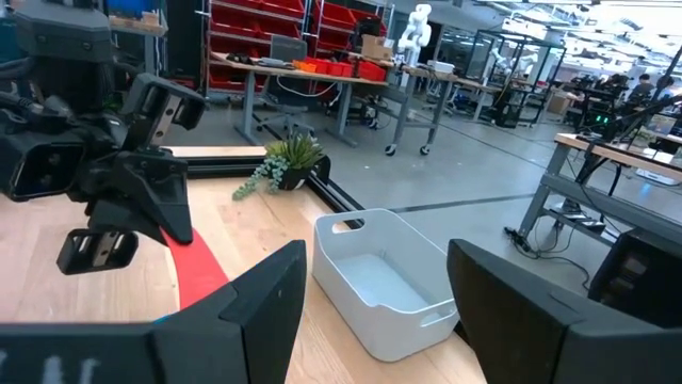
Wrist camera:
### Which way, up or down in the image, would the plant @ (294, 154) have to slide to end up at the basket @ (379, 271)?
down

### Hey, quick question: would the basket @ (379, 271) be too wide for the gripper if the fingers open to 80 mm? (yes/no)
yes

